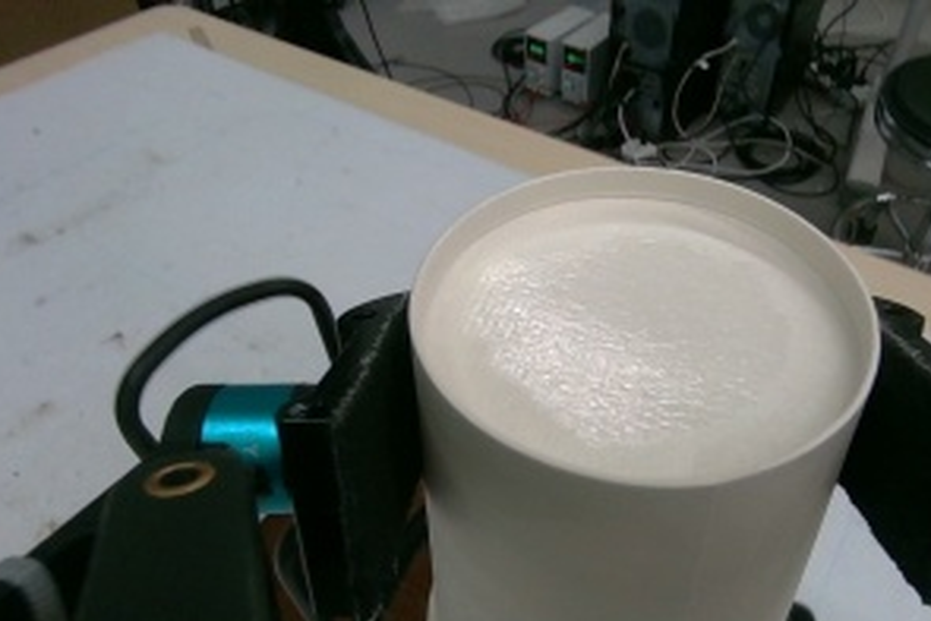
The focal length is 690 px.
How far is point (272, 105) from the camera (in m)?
0.521
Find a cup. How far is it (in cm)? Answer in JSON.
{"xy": [642, 332], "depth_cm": 9.1}
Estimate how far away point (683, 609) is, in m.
0.085
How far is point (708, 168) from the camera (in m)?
1.626
